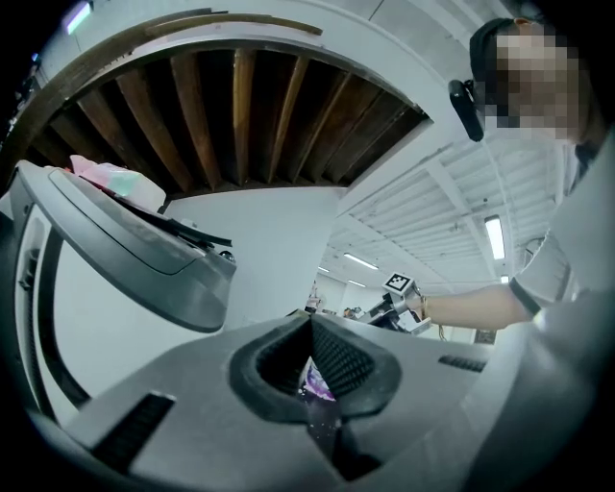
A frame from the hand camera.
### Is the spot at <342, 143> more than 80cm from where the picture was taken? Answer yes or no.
Yes

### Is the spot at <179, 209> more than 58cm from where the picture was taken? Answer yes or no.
Yes

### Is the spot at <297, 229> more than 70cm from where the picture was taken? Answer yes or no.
Yes

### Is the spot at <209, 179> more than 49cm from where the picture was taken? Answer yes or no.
Yes

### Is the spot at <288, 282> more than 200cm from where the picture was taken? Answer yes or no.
No

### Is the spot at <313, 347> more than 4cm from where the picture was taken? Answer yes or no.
Yes

